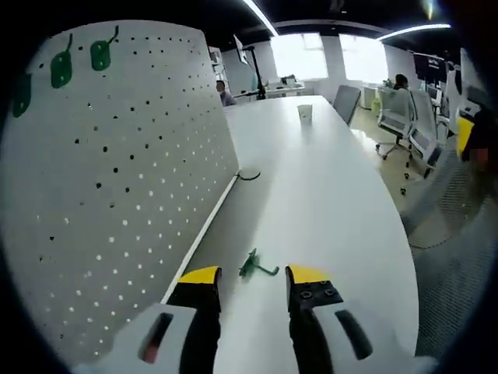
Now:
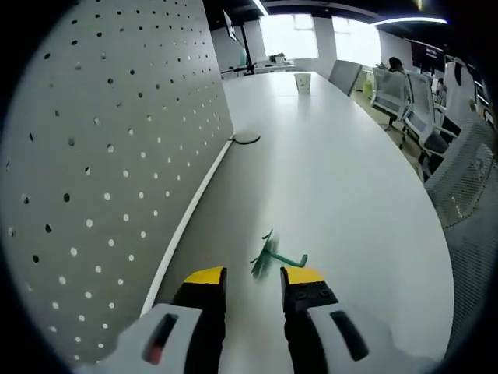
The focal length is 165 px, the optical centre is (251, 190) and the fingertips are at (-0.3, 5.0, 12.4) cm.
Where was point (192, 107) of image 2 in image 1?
[198, 142]
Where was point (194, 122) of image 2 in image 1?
[201, 156]
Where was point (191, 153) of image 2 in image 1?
[199, 188]
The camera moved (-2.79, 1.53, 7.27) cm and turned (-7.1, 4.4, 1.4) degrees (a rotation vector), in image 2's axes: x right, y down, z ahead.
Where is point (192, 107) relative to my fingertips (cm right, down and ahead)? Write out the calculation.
Same point in image 1: (198, 142)
Lens distortion: too large to triangulate
Estimated depth ~ 18.6 cm
Right of the camera ~ -7.7 cm
Down from the camera ~ -10.8 cm
From the fingertips = (right, down, depth) - fingertips = (-7.7, -10.8, 18.6) - (-0.3, 5.0, 12.4) = (-7.4, -15.8, 6.2) cm
Would closing now pinch that exact spot? no
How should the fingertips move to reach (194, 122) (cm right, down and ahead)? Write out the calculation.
Same point in image 1: (201, 156)
Lens distortion: too large to triangulate
Estimated depth ~ 19.7 cm
Right of the camera ~ -7.5 cm
Down from the camera ~ -9.0 cm
From the fingertips = (right, down, depth) - fingertips = (-7.5, -9.0, 19.7) - (-0.3, 5.0, 12.4) = (-7.2, -14.0, 7.3) cm
Would closing now pinch that exact spot? no
